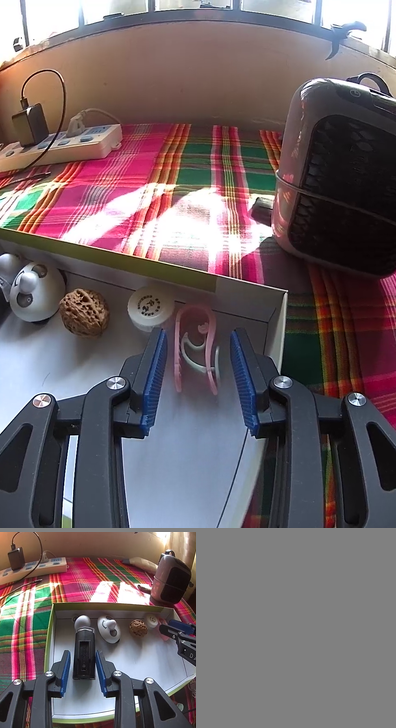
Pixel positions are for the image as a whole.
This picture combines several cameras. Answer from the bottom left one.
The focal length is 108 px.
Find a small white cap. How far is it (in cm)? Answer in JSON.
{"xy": [151, 620], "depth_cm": 16.1}
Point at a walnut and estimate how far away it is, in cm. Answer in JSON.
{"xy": [138, 628], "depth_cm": 14.4}
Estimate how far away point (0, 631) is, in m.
0.15
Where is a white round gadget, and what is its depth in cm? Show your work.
Location: (108, 629)
Endpoints: (101, 616), (115, 642)
Apparent size = √((115 - 101)² + (642 - 616)²) = 30 px
True size ≈ 4.3 cm
Depth = focal length × true size / apparent size = 108 × 4.3 / 30 = 15.5 cm
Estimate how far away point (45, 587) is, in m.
0.23
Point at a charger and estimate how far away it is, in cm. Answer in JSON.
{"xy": [16, 559], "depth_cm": 22.0}
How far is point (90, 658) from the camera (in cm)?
11.4
